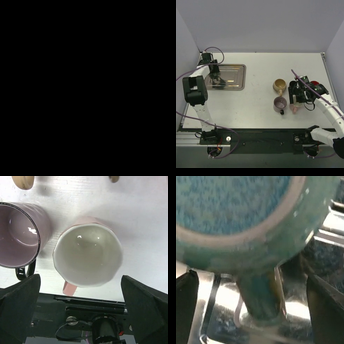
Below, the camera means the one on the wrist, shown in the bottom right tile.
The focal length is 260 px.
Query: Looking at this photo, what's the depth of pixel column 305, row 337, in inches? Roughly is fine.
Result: 8 in.
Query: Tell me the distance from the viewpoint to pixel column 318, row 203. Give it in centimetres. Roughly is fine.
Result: 11 cm.
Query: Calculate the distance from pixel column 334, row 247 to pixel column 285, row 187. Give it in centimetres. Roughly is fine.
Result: 10 cm.
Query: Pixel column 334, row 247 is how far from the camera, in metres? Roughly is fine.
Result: 0.19 m.
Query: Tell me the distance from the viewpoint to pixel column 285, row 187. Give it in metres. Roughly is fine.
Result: 0.10 m.
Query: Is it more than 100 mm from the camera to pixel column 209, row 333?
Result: Yes.
